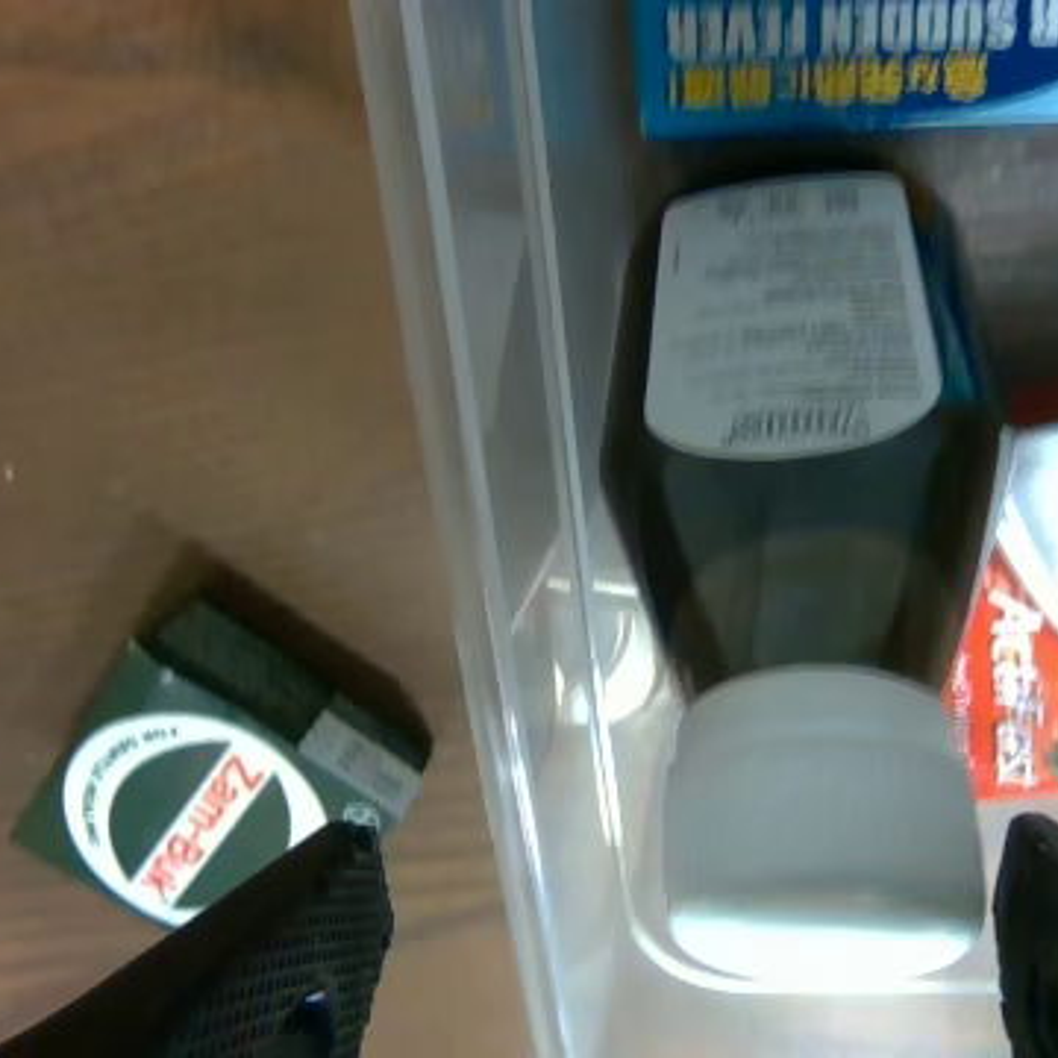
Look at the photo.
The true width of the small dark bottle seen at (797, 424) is 4 centimeters.
